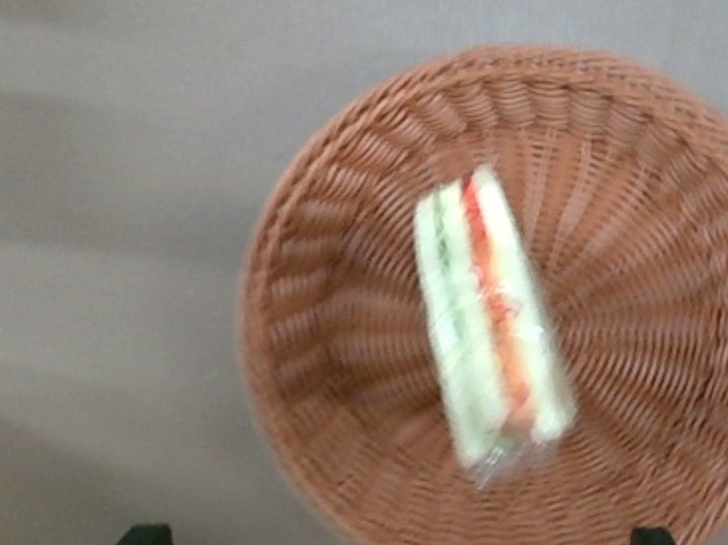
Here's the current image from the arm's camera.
Input: Let's figure out how wide the sandwich is. In mm, please.
Output: 54 mm
Input: So how far away from us is the sandwich in this picture (mm)?
Output: 347 mm
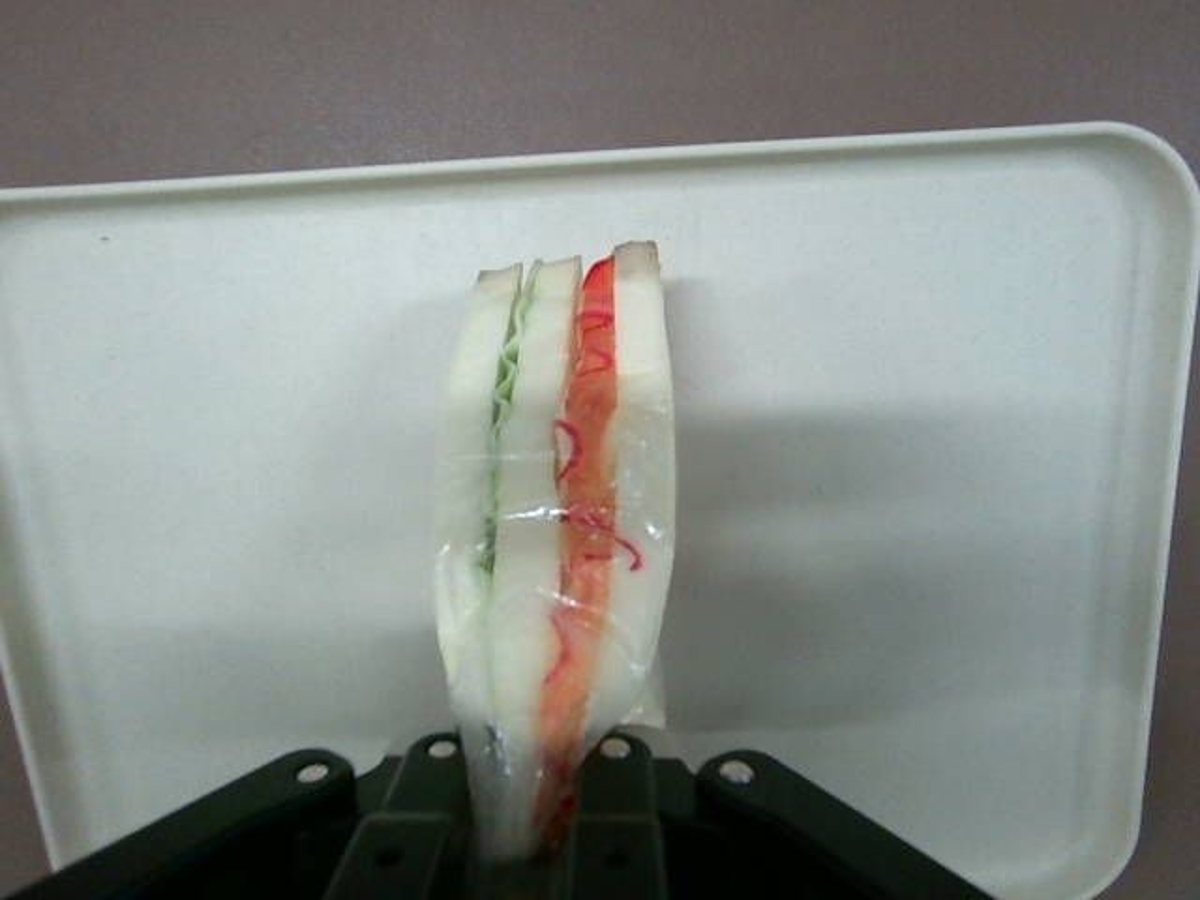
Input: So how far away from us is the sandwich in this picture (mm)?
Output: 130 mm
